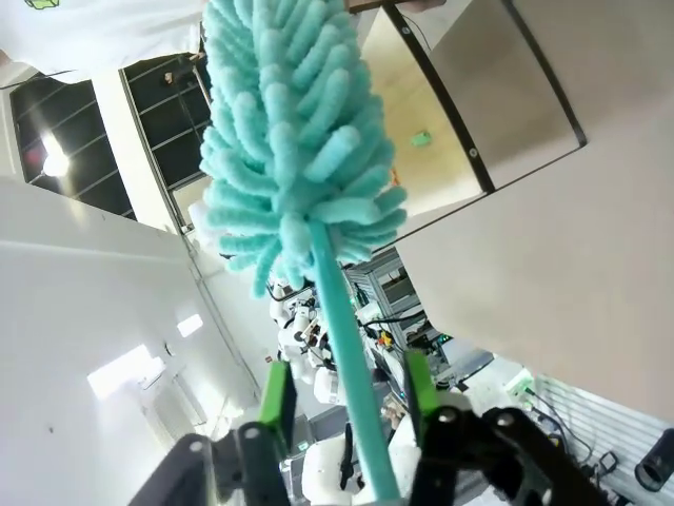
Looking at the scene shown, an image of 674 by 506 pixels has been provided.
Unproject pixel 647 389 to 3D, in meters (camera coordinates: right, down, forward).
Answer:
(0.486, 0.191, 0.419)

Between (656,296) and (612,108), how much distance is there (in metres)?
0.24

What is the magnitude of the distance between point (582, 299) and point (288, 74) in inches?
23.41

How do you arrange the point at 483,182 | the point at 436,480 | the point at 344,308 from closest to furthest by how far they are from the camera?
the point at 436,480 → the point at 344,308 → the point at 483,182

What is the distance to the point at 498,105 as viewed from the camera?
51.2 cm

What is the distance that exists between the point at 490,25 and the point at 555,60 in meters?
0.12

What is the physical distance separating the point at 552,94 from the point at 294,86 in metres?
0.41

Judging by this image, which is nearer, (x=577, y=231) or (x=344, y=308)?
(x=344, y=308)

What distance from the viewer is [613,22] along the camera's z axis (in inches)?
9.46

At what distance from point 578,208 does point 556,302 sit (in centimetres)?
23.0

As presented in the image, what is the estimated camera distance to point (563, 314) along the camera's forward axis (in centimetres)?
61.1

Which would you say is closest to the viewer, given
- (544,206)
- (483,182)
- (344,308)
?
(344,308)

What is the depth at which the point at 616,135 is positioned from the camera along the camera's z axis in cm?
32.5

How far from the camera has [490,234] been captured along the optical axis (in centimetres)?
77.0

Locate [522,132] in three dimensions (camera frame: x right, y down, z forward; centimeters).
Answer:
(28.4, -19.5, 49.4)

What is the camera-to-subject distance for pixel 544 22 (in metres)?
0.33

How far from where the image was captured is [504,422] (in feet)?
0.31

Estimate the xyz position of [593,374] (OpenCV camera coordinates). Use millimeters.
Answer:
(486, 203, 571)

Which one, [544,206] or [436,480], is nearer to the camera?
[436,480]

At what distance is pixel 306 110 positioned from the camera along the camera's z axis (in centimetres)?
14.8

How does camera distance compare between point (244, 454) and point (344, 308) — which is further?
point (344, 308)

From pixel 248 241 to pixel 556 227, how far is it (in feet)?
1.76

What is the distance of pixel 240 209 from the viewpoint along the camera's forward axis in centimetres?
15.2
